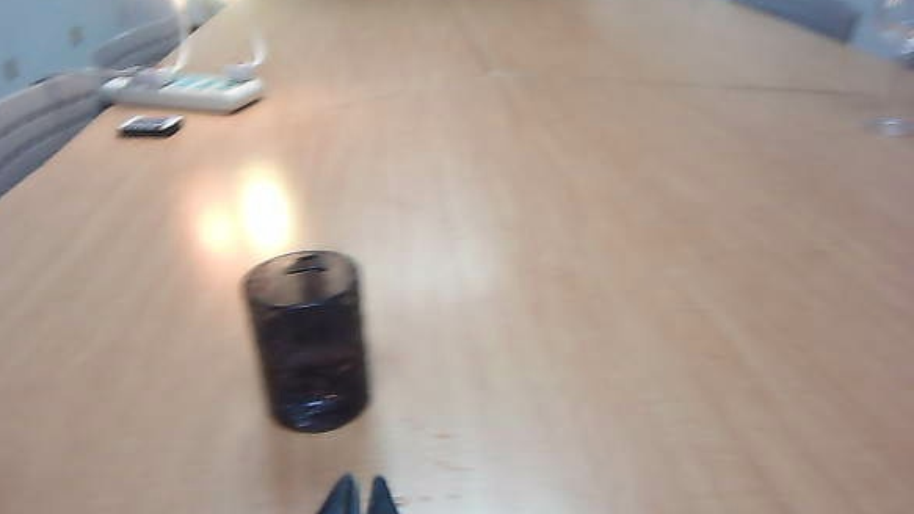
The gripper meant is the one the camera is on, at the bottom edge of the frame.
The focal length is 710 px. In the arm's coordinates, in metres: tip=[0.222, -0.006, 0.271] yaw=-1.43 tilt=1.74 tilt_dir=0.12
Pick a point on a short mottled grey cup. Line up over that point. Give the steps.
Short mottled grey cup: pixel (309, 340)
Where the gripper would land: below the picture
Offset right in the picture ≈ -0.086 m
Offset up in the picture ≈ 0.305 m
Picture right, in the arm's axes = (cos(yaw), sin(yaw)) = (cos(-1.43), sin(-1.43)) = (0.140, -0.990)
Picture up, in the arm's axes = (-sin(yaw), cos(yaw)) = (0.990, 0.140)
Move = offset right · picture right + offset up · picture up = -0.086 · (0.140, -0.990) + 0.305 · (0.990, 0.140) = (0.290, 0.128) m
New position = tip + move = (0.222, -0.006) + (0.290, 0.128) = (0.512, 0.122) m
Length of the move = √(0.290² + 0.128²) = 0.317 m
Lined up to begin with (within 0.02 m)? 0.317 ≥ 0.02, so no
